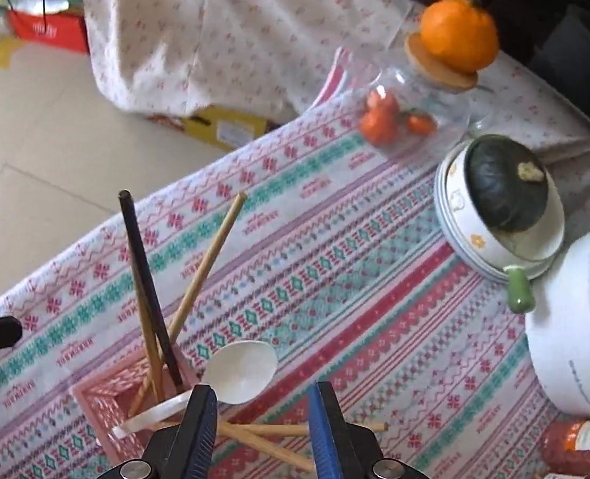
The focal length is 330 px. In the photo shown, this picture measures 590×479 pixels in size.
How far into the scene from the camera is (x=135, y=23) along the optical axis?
0.557 meters

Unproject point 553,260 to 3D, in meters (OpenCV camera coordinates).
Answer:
(0.304, 0.015, 0.392)

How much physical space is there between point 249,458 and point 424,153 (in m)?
0.393

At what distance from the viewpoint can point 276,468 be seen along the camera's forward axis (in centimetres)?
30.1

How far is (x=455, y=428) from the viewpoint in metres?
0.348

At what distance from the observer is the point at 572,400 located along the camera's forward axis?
333 millimetres

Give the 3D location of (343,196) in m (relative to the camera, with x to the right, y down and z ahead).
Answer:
(0.052, -0.046, 0.414)

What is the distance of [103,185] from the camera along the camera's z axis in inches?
27.33

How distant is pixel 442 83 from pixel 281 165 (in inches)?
7.45

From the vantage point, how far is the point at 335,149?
436 millimetres

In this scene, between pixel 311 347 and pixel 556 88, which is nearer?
pixel 311 347

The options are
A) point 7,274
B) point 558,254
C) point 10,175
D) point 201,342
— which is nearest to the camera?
point 201,342

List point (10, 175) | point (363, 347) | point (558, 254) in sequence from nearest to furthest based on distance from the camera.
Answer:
point (363, 347) → point (558, 254) → point (10, 175)

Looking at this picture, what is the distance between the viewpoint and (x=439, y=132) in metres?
0.461

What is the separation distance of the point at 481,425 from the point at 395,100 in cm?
37.3

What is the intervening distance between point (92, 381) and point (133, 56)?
0.581 m

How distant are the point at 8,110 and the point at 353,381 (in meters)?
0.925

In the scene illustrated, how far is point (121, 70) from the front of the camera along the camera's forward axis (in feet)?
1.969

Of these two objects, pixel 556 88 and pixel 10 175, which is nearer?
pixel 556 88

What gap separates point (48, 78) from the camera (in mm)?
765

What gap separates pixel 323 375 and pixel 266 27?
519 millimetres

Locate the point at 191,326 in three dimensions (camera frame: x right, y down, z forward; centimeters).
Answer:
(-9.1, 7.6, 33.4)

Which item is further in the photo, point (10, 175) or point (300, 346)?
point (10, 175)
